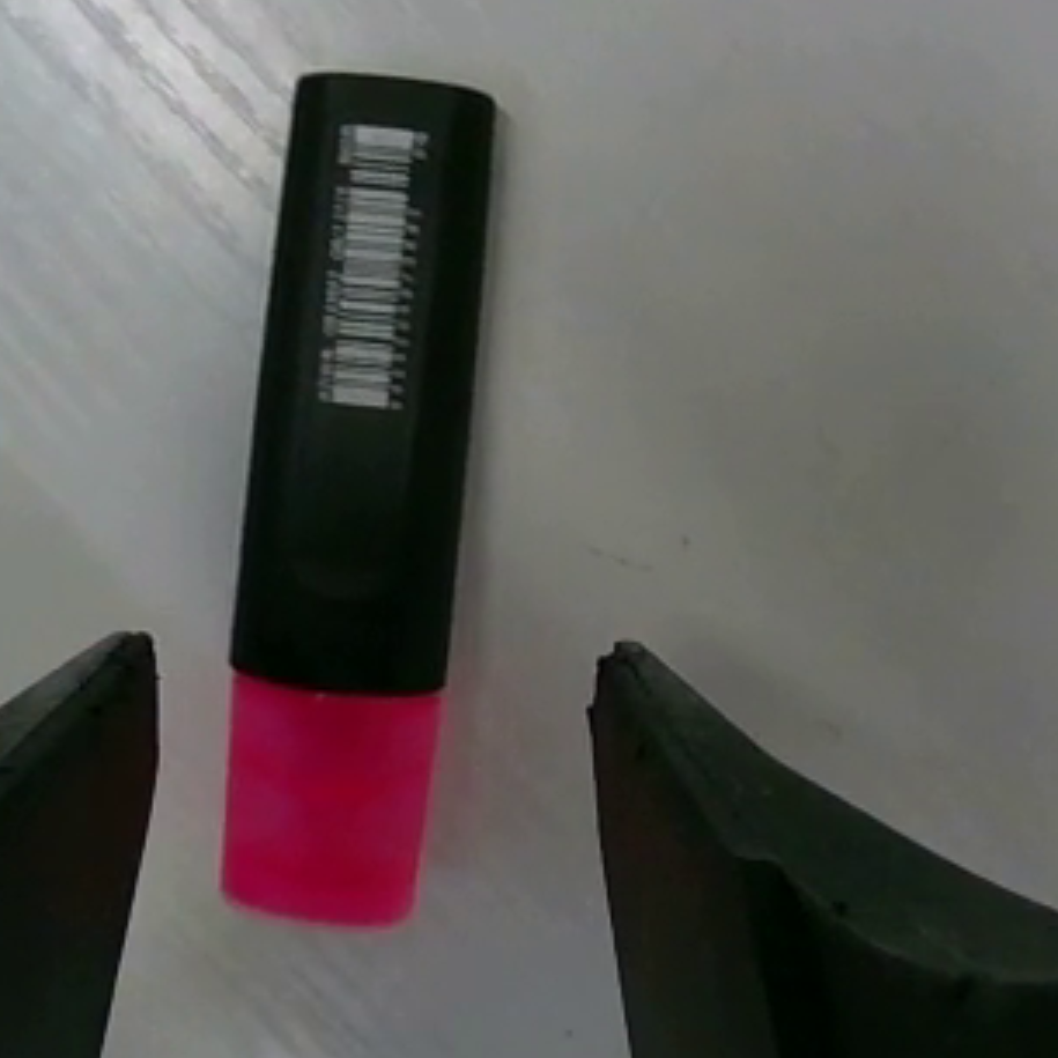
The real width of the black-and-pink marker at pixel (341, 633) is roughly 2.5 centimetres.
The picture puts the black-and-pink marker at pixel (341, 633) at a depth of 16.5 centimetres.
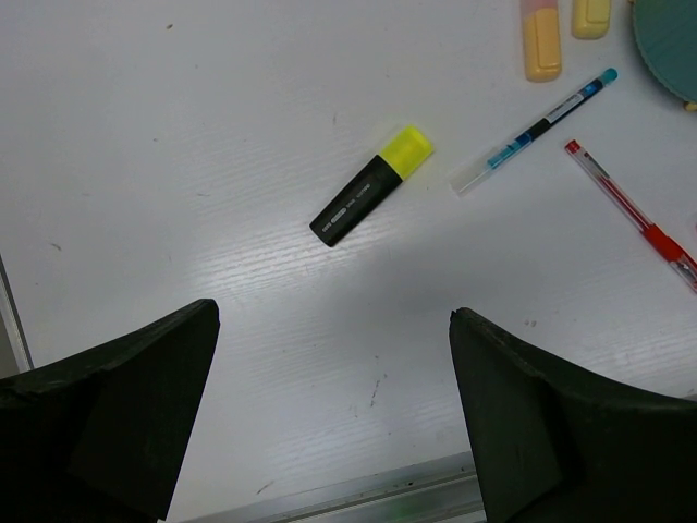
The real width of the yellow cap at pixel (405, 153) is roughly 3.2 centimetres.
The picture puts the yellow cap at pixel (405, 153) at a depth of 30.7 centimetres.
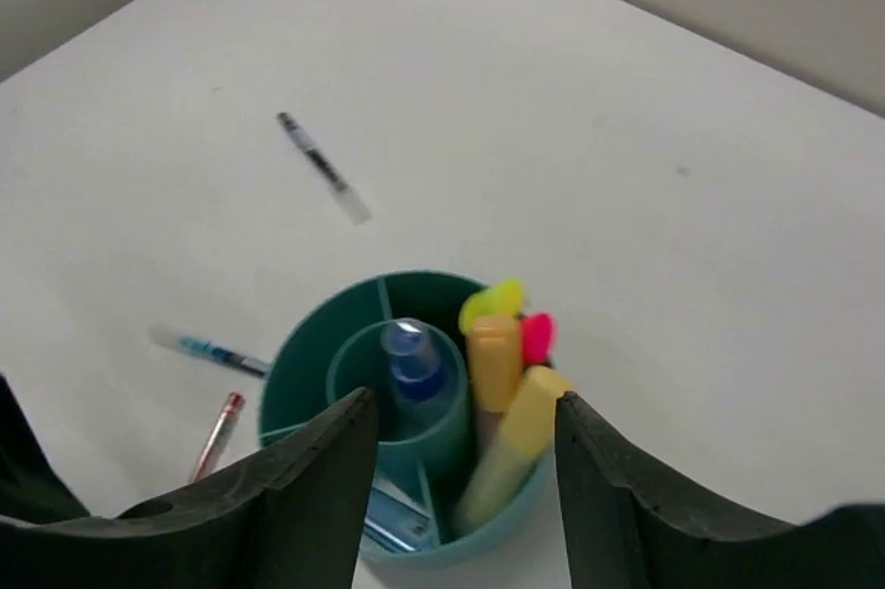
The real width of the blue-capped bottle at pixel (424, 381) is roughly 2.5 centimetres.
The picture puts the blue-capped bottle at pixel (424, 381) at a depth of 25.6 centimetres.
